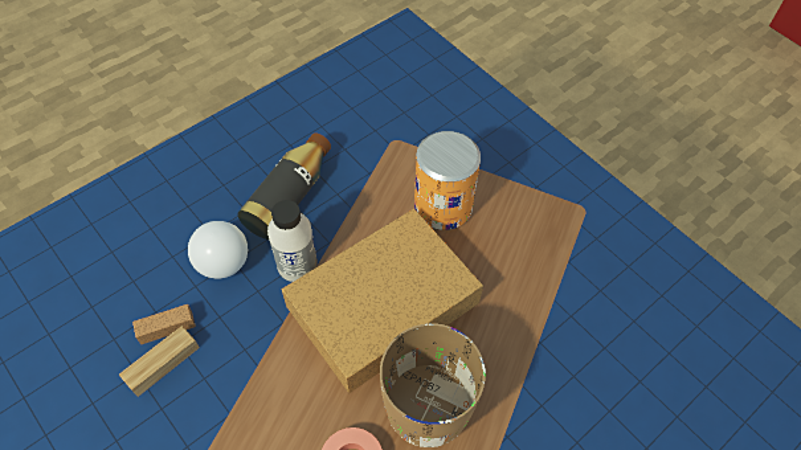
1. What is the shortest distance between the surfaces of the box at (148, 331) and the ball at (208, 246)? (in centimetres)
3.7
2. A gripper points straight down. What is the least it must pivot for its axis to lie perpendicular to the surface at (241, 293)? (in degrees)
0
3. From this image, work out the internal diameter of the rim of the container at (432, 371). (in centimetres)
9.8
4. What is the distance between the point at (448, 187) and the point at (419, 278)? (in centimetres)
10.8
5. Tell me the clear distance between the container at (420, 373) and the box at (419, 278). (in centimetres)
1.3
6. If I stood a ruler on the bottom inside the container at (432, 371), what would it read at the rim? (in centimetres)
9.3
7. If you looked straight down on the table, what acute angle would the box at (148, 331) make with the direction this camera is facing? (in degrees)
68
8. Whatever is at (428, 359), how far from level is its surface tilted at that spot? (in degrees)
84
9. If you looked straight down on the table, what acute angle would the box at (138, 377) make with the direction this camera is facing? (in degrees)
44
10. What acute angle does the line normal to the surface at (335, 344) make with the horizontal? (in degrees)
90
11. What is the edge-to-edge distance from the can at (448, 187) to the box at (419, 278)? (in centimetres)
1.3
